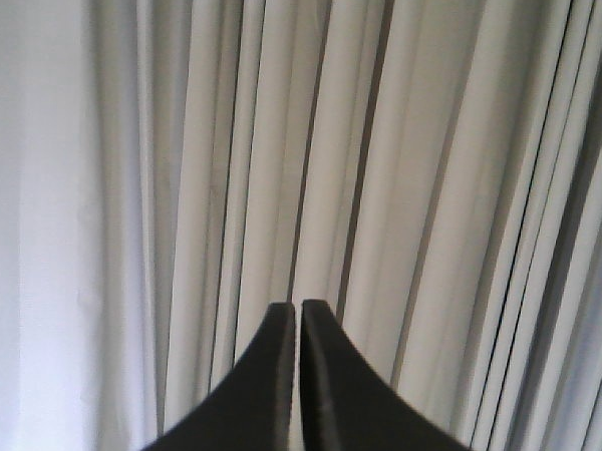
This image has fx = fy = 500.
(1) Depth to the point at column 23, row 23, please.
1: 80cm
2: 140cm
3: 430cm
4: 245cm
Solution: 1
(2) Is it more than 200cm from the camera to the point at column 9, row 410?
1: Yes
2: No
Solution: 2
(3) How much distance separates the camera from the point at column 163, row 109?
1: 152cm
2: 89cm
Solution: 2
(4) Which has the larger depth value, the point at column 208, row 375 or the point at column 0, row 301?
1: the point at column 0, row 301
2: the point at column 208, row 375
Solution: 2
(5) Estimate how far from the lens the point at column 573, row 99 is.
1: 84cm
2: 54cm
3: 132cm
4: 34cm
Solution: 1
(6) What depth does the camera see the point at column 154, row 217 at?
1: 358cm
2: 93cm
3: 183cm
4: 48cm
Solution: 2
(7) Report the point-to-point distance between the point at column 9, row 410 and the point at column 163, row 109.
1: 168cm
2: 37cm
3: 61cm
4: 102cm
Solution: 3
